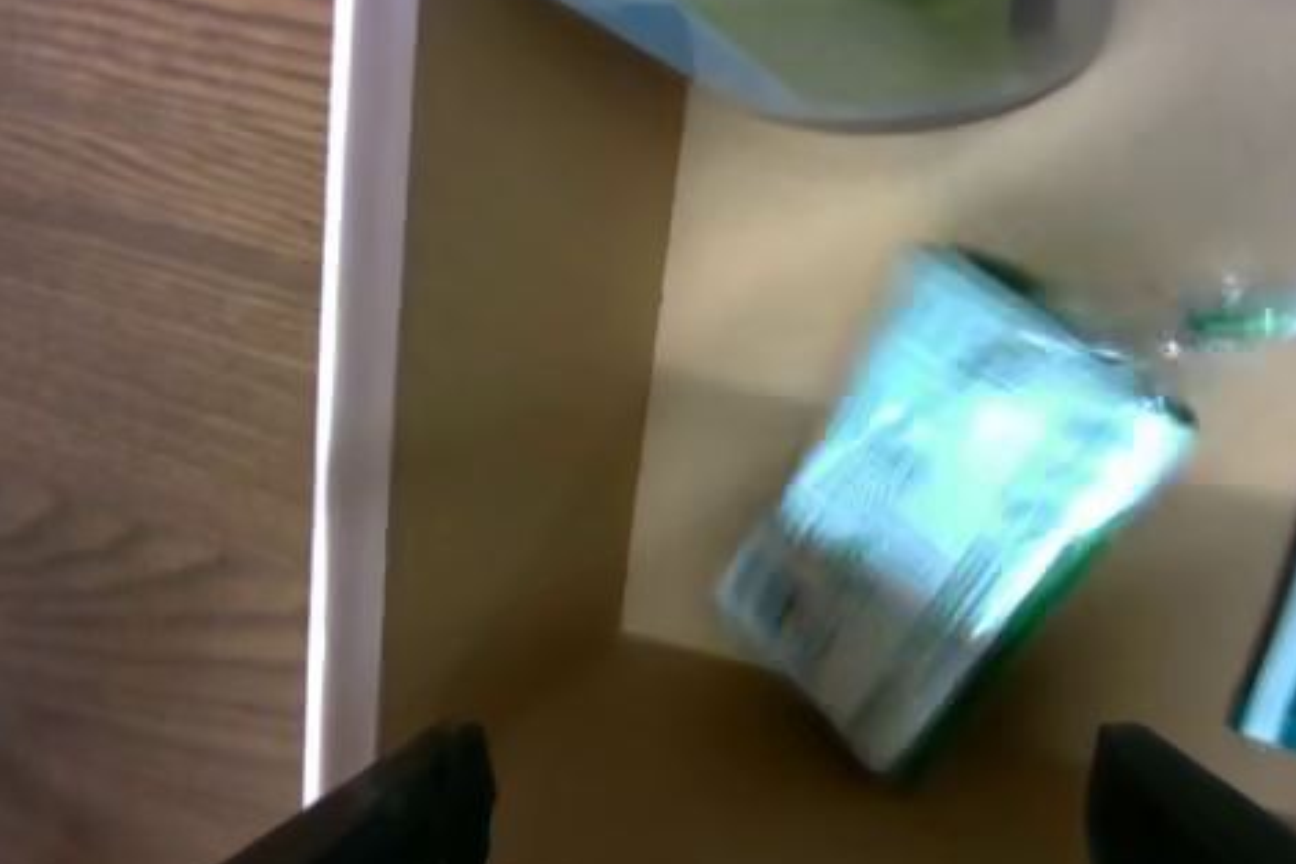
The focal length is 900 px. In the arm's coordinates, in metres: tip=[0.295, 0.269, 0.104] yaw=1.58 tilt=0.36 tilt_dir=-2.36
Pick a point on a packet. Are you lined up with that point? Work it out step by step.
Packet: at (961, 518)
Spot straight below the gripper: (883, 558)
Offset right in the image ≈ 0.015 m
Offset up in the image ≈ 0.009 m
Image right, in the arm's axes = (cos(yaw), sin(yaw)) = (cos(1.58), sin(1.58)) = (-0.009, 1.000)
Image up, in the arm's axes = (-sin(yaw), cos(yaw)) = (-1.000, -0.009)
Move = offset right × image right + offset up × image up = 0.015 × (-0.009, 1.000) + 0.009 × (-1.000, -0.009) = (-0.009, 0.015) m
New position = tip + move = (0.295, 0.269) + (-0.009, 0.015) = (0.286, 0.284) m
Distance to move = √((-0.009)² + 0.015²) = 0.017 m
Lined up (within 0.02 m)? 0.017 < 0.02, so yes
